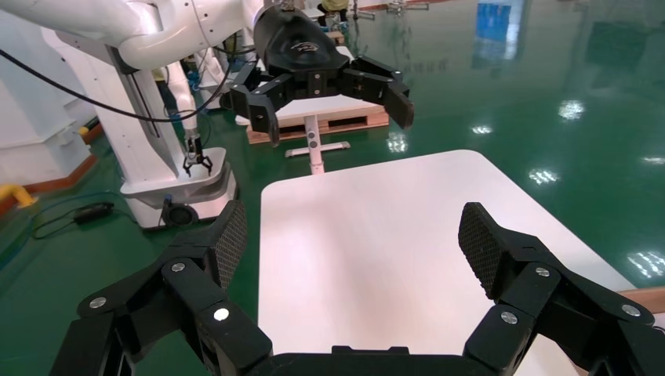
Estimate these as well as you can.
1. How far apart, point to point, are the spot at pixel (481, 244) and the spot at pixel (158, 220), in mm? No need to be exact.
About 2147 millimeters
2. Is the spot at pixel (245, 173) nearer the camera than the spot at pixel (481, 244) is? True or false?
False
3. How much distance separates the camera from the spot at pixel (141, 177), in mm? No need to be exact.
About 1780 millimeters
4. How much distance lies between the spot at pixel (586, 320) and the spot at pixel (521, 282), point to point, in mm? No need to be exact.
About 18 millimeters
